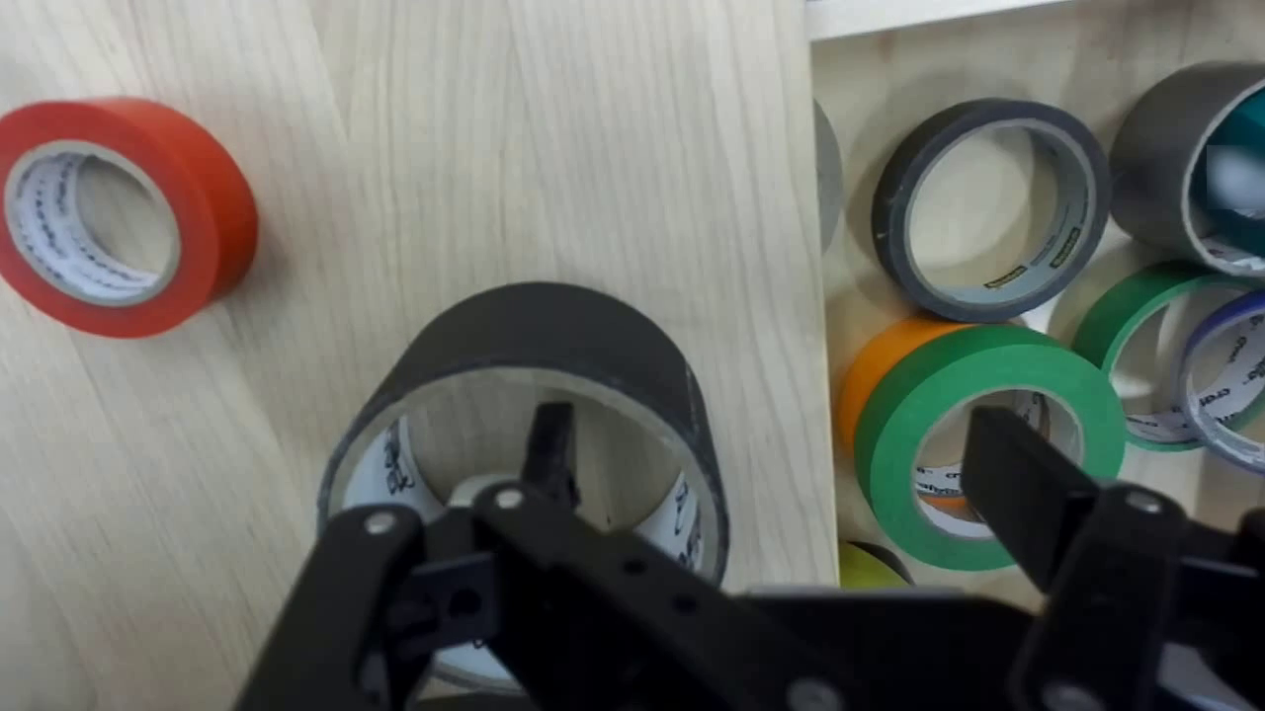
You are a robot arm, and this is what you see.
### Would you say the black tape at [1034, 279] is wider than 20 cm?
no

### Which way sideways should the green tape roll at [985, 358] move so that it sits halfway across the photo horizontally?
left

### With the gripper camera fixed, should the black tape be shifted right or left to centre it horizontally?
left

